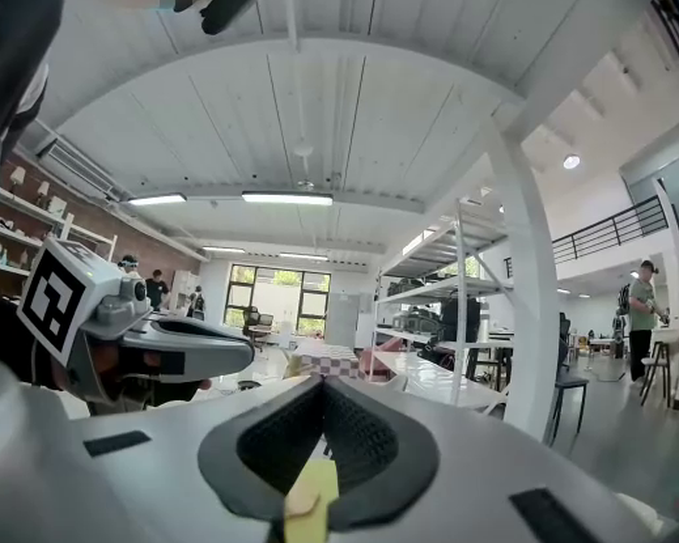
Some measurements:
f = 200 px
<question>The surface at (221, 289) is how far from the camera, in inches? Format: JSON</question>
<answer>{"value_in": 191.7}</answer>
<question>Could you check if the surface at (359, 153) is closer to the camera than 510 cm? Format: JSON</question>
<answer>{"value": true}</answer>
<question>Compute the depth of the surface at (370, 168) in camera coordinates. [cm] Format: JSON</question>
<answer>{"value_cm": 228.3}</answer>
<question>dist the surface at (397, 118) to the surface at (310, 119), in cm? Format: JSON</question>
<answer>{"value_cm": 80.8}</answer>
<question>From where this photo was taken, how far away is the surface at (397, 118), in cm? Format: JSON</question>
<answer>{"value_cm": 157.1}</answer>
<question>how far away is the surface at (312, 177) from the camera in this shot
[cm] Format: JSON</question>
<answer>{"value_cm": 250.2}</answer>
